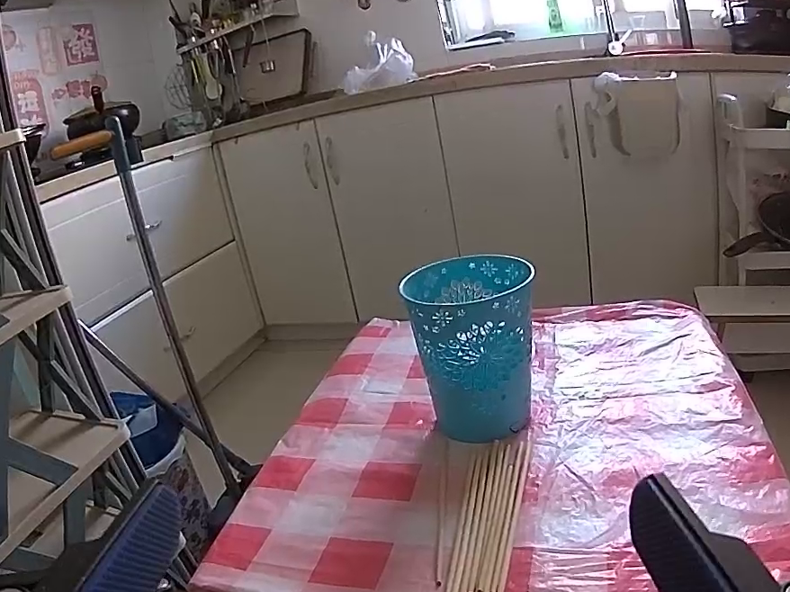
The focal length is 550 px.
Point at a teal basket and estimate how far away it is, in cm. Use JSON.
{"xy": [469, 307], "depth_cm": 47.6}
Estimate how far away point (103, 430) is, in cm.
54.7
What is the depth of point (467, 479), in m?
0.497
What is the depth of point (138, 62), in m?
1.924
